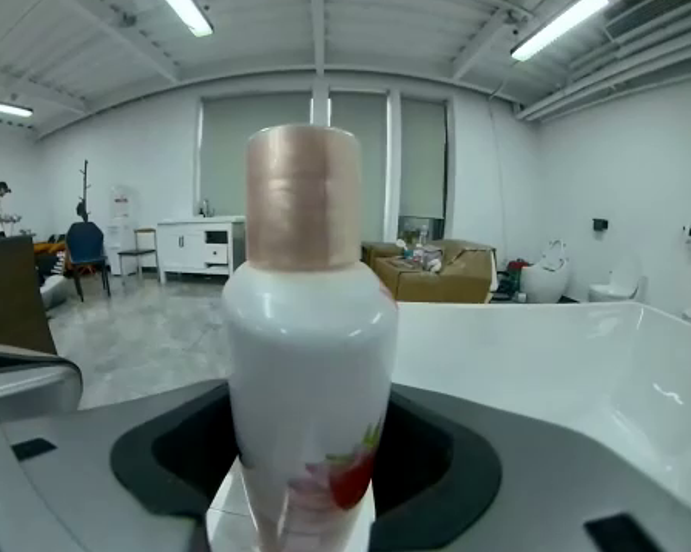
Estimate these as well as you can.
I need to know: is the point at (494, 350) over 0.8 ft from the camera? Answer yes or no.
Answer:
yes
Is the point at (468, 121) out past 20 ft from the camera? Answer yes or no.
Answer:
no
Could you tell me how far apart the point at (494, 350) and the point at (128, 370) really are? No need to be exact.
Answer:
5 ft
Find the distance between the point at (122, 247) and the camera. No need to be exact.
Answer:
8 ft
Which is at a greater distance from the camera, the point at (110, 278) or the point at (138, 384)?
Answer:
the point at (110, 278)
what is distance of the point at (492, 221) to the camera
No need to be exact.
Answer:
10 ft
